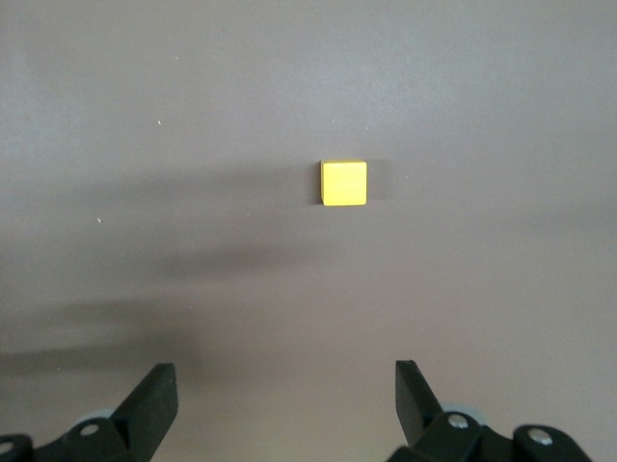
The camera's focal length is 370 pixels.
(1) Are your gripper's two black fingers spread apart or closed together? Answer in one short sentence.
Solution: My gripper's two fingers are spread apart.
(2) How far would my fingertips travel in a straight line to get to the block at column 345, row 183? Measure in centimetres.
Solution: Roughly 29.4 centimetres.
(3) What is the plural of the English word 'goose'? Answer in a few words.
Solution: The plural is 'geese'.
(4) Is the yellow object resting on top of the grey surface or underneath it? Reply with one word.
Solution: On
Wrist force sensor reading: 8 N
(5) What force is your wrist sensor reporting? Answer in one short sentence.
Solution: My wrist sensor is reporting 8 N.
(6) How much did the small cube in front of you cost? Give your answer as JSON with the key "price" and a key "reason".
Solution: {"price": null, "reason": "I can't tell the price from a photo."}
